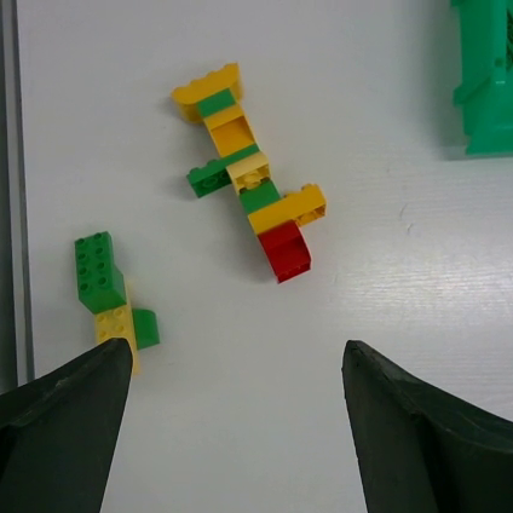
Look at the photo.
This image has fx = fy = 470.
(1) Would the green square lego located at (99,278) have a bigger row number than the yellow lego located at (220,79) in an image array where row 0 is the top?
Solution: yes
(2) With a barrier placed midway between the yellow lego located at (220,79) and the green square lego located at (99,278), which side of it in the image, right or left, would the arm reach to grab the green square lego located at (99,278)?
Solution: left
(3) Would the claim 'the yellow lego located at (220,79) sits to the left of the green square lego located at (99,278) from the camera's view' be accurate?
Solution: no
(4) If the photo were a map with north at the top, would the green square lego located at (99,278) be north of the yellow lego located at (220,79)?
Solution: no
